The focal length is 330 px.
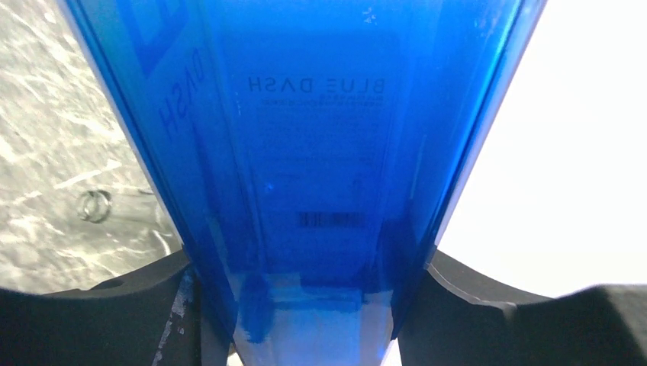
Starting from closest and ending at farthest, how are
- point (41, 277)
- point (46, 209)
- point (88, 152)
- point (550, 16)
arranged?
point (41, 277)
point (46, 209)
point (88, 152)
point (550, 16)

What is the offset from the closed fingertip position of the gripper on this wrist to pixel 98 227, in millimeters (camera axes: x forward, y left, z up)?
(211, 249, -32)

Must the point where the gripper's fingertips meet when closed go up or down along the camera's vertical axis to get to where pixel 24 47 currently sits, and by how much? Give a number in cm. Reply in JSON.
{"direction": "up", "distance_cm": 15.6}

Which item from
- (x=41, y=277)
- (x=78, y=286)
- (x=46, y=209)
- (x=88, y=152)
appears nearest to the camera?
(x=78, y=286)

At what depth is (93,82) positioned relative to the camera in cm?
41.1

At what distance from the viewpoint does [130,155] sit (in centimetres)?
44.1

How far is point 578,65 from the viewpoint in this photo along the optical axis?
557 millimetres

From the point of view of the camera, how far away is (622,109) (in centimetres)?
55.9

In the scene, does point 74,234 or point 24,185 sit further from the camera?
point 74,234

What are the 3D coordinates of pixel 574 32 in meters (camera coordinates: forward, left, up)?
(0.552, -0.414, 0.252)

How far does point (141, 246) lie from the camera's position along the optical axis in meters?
0.412

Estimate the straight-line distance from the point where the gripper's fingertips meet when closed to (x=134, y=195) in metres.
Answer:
0.370

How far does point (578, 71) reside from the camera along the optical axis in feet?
1.832

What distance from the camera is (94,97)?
15.99 inches

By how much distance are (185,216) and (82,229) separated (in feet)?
1.126

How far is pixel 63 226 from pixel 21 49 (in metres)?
0.185

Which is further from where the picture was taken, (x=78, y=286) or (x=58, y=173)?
(x=58, y=173)

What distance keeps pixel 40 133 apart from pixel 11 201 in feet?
0.261

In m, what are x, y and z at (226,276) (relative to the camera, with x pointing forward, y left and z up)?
(0.097, 0.030, -0.028)

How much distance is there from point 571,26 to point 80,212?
75.1 cm

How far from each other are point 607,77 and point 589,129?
0.297ft

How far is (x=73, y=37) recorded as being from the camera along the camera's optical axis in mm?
400

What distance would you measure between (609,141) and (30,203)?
806 millimetres

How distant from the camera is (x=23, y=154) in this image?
0.305m

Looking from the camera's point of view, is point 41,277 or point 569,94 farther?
point 569,94

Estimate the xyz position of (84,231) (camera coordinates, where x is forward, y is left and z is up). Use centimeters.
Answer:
(34.3, 25.7, -5.2)

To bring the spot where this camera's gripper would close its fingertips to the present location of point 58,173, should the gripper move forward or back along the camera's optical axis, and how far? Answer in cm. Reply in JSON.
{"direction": "forward", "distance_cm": 18.3}
